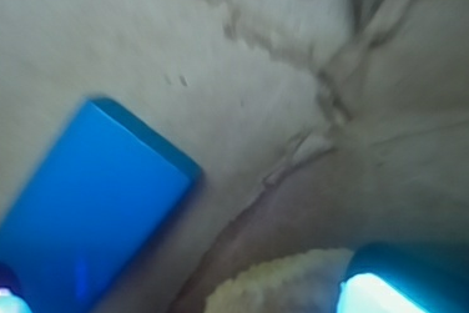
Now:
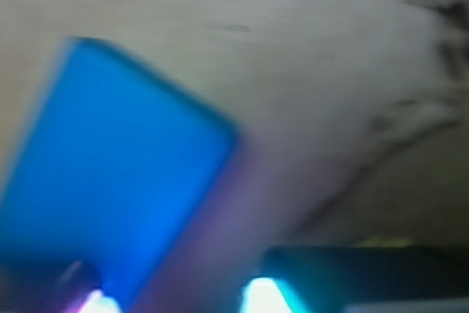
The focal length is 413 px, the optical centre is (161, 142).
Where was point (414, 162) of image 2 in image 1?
[304, 177]
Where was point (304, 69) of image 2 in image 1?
[228, 112]
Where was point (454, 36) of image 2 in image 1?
[324, 92]
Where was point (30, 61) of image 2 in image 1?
[27, 103]
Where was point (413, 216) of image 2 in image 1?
[306, 215]
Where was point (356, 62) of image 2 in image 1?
[263, 108]
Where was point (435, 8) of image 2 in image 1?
[314, 72]
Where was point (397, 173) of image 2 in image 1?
[293, 185]
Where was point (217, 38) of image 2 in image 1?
[167, 89]
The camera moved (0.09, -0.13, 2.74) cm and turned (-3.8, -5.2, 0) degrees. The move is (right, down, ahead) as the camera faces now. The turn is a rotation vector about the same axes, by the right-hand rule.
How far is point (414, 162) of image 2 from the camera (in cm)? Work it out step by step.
Match in image 1: (304, 177)
Lens distortion: too large to triangulate
Estimated depth: about 6.5 cm
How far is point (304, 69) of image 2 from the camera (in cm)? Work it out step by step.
Match in image 1: (228, 112)
Lens distortion: small
With the camera's turn undone = (228, 112) rotated by (3.8, 5.2, 0) degrees = (268, 83)
Disparity in x = 268 - 304 = -36 px
Pixels from centre = 268 - 161 = 107 px
Depth = (focal length * move right - pixels from centre * move ahead) / disparity = (413 * 0.09 - 107 * 2.74) / (-36) = (37.17 - 293.18) / (-36) = -256.01 / (-36) = 7.1 cm
